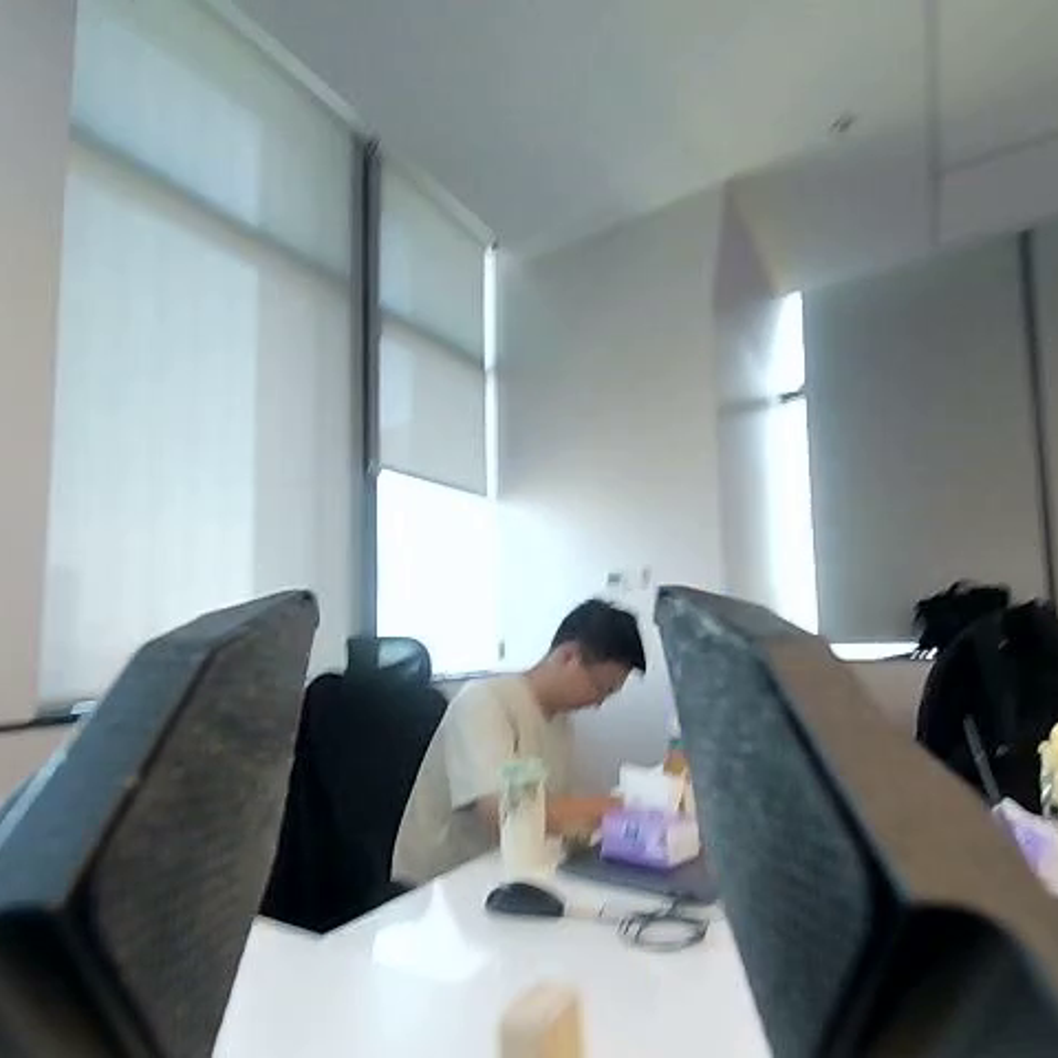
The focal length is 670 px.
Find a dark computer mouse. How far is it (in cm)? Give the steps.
Position in the image: (514, 898)
Edges: (488, 896), (563, 901)
Apparent span = sqrt((563 - 488)^2 + (901 - 896)^2) = 75 px
Physical span ≈ 8.0 cm
Depth = focal length * physical span / apparent span = 670 * 8.0 / 75 = 71.5 cm
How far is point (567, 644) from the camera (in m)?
1.176
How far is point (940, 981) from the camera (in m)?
0.052
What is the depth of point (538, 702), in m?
1.149
